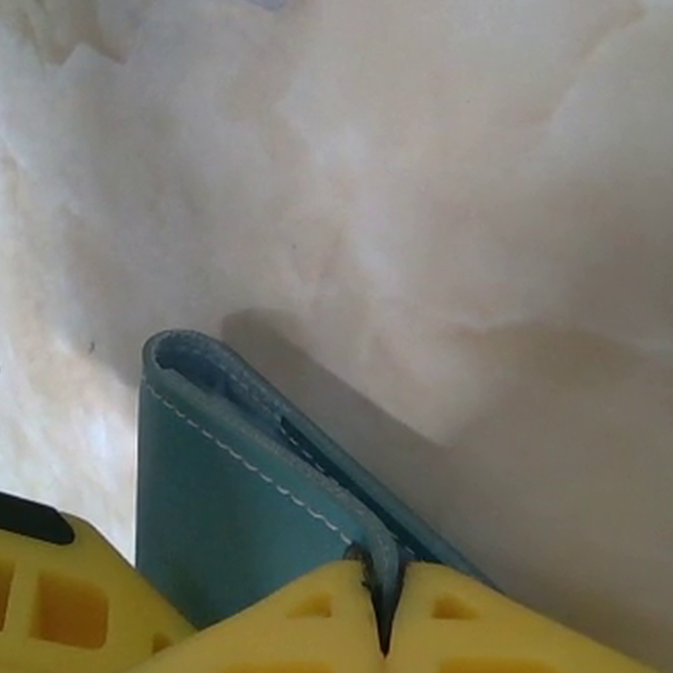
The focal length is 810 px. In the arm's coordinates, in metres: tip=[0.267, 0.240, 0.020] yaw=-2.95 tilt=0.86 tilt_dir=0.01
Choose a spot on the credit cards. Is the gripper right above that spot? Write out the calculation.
Credit cards: at (220, 493)
Where the gripper would land: (447, 577)
Gap right in the image ≈ -0.032 m
Gap up in the image ≈ 0.002 m
Image right, in the arm's axes = (cos(yaw), sin(yaw)) = (cos(-2.95), sin(-2.95)) = (-0.982, -0.190)
Image up, in the arm's axes = (-sin(yaw), cos(yaw)) = (0.190, -0.982)
Move = gap right × image right + gap up × image up = -0.032 × (-0.982, -0.190) + 0.002 × (0.190, -0.982) = (0.032, 0.004) m
Goal = tip + move = (0.267, 0.240) + (0.032, 0.004) = (0.299, 0.244) m
Distance to move = √(0.032² + 0.004²) = 0.032 m
Lined up (within 0.02 m)? 0.032 ≥ 0.02, so no
